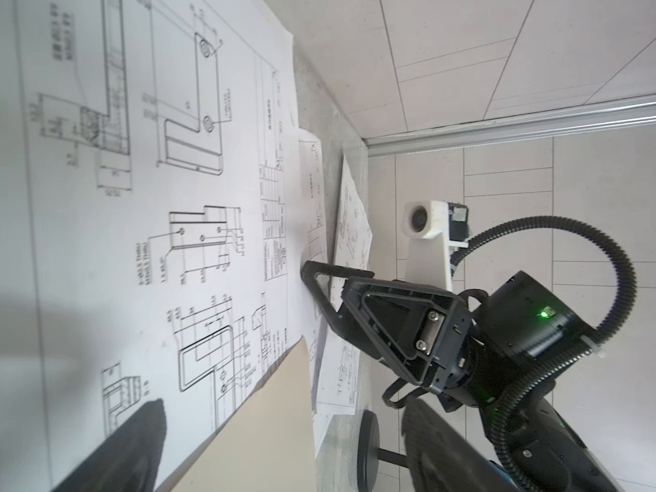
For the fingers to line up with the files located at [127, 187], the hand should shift 59 millimeters to the left.
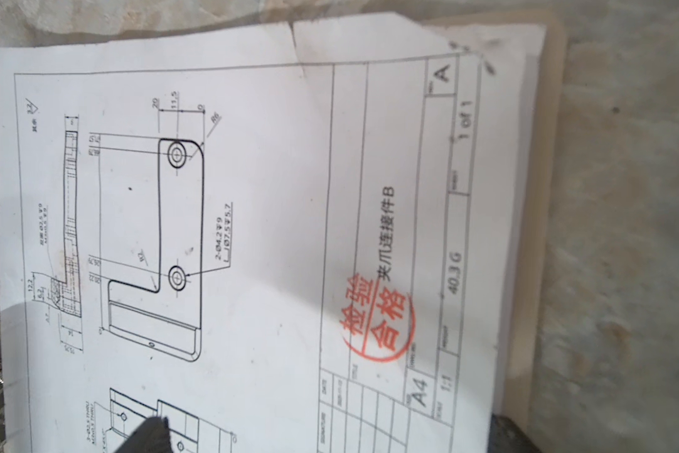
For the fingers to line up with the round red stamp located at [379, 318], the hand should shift 16 millimeters to the right.
